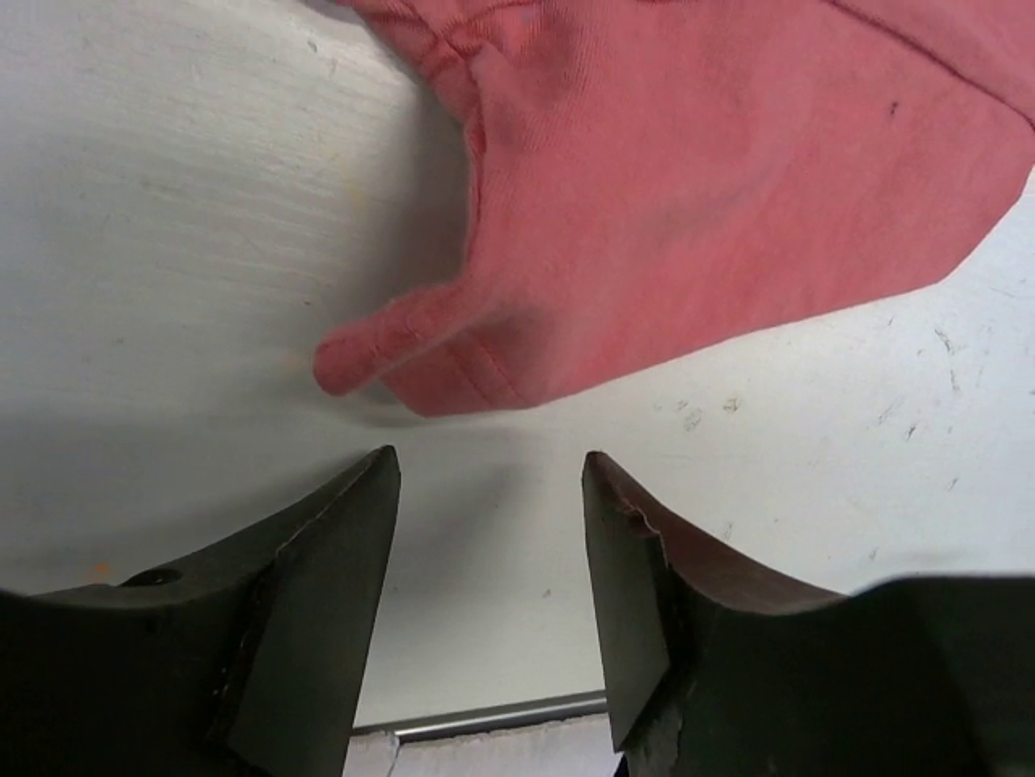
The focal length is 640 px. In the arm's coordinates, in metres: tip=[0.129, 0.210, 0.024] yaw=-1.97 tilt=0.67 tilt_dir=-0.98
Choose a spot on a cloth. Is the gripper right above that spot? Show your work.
Cloth: at (702, 170)
Where the gripper would land: (470, 444)
Offset right in the picture ≈ 0.042 m
Offset up in the picture ≈ 0.067 m
Picture right, in the arm's axes = (cos(yaw), sin(yaw)) = (cos(-1.97), sin(-1.97)) = (-0.389, -0.921)
Picture up, in the arm's axes = (-sin(yaw), cos(yaw)) = (0.921, -0.389)
Move = offset right × picture right + offset up × picture up = 0.042 × (-0.389, -0.921) + 0.067 × (0.921, -0.389) = (0.045, -0.065) m
New position = tip + move = (0.129, 0.210) + (0.045, -0.065) = (0.174, 0.145) m
Distance to move = √(0.045² + (-0.065)²) = 0.079 m
Lined up (within 0.02 m)? 0.079 ≥ 0.02, so no
